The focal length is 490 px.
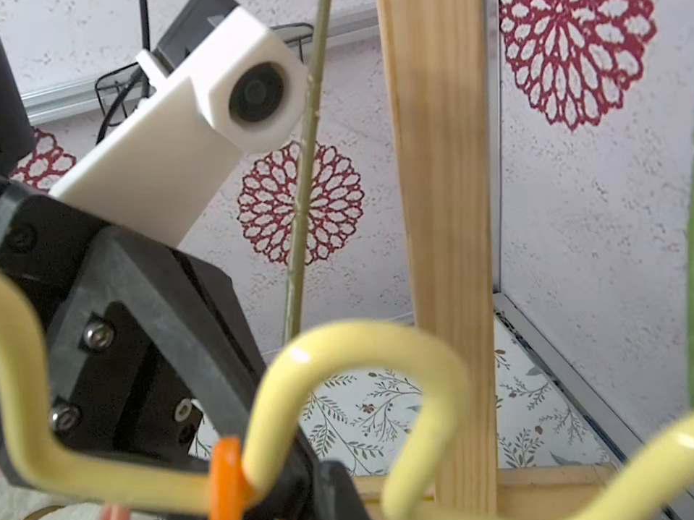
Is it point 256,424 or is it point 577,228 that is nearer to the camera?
point 256,424

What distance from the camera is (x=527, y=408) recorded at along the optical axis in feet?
1.83

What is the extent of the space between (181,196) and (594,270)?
0.48 metres

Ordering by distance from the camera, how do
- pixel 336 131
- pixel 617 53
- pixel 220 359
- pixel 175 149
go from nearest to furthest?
pixel 220 359, pixel 175 149, pixel 617 53, pixel 336 131

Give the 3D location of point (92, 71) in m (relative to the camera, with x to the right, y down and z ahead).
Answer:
(-0.287, -0.197, 0.491)

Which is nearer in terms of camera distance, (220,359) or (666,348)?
(220,359)

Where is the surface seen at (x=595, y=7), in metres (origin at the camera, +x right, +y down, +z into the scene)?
(0.204, -0.200, 0.433)

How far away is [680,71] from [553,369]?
13.14 inches

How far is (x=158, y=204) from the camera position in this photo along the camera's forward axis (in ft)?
0.51

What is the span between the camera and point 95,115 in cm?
51.3

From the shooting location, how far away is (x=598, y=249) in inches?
20.58

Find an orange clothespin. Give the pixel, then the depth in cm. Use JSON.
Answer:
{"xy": [223, 495], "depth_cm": 6.8}

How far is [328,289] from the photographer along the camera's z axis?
28.09 inches

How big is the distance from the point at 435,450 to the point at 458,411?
0.033 feet

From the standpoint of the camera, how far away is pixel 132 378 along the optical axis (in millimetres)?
129

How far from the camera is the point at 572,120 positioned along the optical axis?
1.644ft

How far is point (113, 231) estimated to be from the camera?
12.2 centimetres

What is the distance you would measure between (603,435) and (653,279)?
168 millimetres
